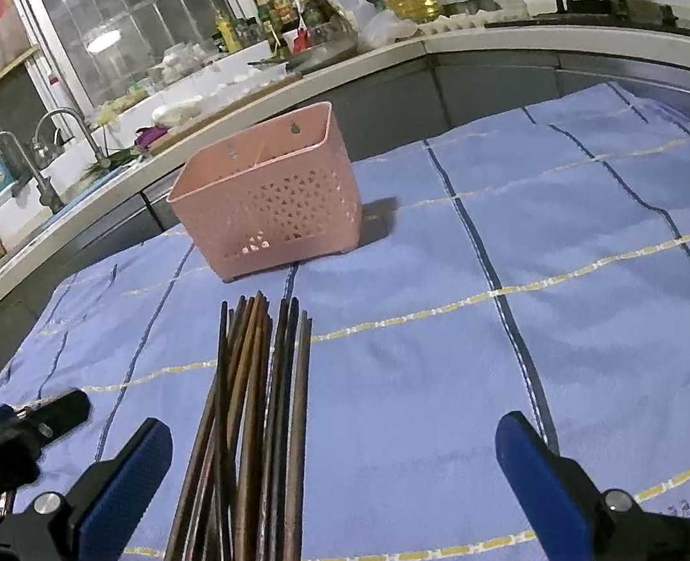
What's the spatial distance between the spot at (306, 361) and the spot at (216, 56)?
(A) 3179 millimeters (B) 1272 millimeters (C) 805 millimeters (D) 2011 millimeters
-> (B)
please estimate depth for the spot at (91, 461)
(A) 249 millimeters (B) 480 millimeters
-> (A)
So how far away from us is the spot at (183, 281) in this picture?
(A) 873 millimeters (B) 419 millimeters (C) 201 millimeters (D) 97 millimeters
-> (B)
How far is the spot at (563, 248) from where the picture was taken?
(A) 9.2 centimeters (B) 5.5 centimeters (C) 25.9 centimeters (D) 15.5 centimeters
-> (C)
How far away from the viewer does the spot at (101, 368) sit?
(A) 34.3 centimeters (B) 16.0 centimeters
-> (A)
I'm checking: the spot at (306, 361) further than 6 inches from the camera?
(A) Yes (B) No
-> (A)
